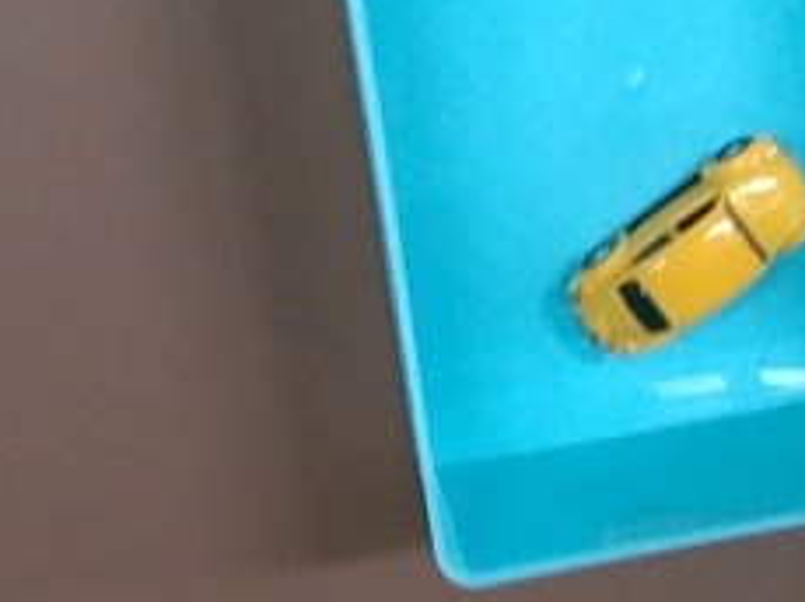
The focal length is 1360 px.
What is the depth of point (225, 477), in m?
0.58
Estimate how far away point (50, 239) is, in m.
0.56
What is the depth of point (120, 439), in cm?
58.0
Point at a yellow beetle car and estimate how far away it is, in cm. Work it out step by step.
Position in the image: (750, 208)
Opposite edges: (593, 331), (801, 165)
Size in pixels = √((801 − 593)² + (331 − 165)²) = 266 px
Physical size ≈ 10.5 cm
Depth = focal length × physical size / size in pixels = 1360 × 10.5 / 266 = 53.7 cm
